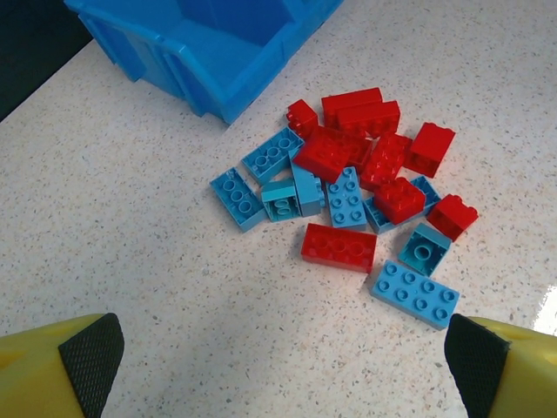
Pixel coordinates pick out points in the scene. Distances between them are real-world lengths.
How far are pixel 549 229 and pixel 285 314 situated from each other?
0.821ft

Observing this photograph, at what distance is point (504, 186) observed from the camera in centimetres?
32.6

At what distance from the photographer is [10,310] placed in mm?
357

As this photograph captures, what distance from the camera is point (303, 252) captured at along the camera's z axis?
1.007ft

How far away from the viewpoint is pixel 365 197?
1.132 ft

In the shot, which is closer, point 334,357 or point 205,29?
point 334,357

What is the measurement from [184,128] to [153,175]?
0.240ft

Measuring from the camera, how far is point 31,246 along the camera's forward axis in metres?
0.389

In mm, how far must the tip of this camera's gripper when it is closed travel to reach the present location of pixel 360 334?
222

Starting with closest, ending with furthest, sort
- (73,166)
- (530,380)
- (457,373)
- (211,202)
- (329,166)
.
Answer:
(530,380), (457,373), (329,166), (211,202), (73,166)

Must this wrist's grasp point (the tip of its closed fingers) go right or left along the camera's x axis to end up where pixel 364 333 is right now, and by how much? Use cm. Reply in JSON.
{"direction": "right", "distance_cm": 7.3}

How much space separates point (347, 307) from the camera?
0.992 ft

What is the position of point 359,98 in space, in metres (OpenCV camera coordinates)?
(0.087, -0.118, 0.365)

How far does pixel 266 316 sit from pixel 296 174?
0.451ft

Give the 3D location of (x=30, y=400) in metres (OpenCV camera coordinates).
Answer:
(-0.046, 0.036, 0.063)

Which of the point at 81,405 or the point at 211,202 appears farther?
the point at 211,202

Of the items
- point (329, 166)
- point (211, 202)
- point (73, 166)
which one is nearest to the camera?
point (329, 166)

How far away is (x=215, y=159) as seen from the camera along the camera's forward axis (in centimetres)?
39.9

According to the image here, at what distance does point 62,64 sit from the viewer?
1.762ft

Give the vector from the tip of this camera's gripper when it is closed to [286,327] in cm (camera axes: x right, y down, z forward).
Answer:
(0.6, 7.3, 21.0)

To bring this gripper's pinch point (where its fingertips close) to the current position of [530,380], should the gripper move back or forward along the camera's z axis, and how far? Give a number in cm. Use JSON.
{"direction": "back", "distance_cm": 3.1}

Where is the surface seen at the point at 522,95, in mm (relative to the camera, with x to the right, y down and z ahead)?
(268, -124, 368)

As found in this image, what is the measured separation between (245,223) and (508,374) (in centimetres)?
27.9

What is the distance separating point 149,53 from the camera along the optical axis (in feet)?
1.235

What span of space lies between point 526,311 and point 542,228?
8.0cm

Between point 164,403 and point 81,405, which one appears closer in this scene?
point 81,405

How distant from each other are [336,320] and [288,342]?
0.046m
